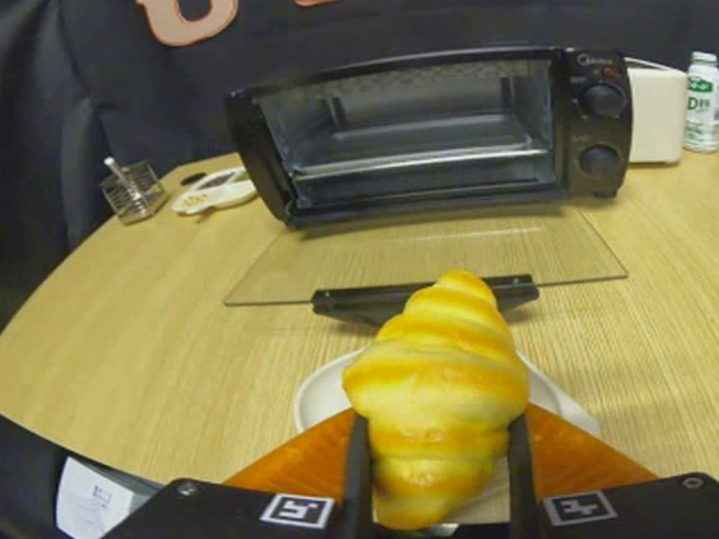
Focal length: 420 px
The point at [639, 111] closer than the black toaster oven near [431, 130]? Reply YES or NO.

YES

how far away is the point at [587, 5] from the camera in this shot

about 59.4 cm

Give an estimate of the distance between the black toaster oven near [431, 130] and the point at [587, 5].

about 56.7 cm

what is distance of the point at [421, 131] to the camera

about 49.1 cm

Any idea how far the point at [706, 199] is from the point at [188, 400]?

about 55.8 cm

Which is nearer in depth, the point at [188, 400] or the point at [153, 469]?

the point at [153, 469]

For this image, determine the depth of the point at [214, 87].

about 90.1 cm

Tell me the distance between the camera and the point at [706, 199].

about 33.8 cm

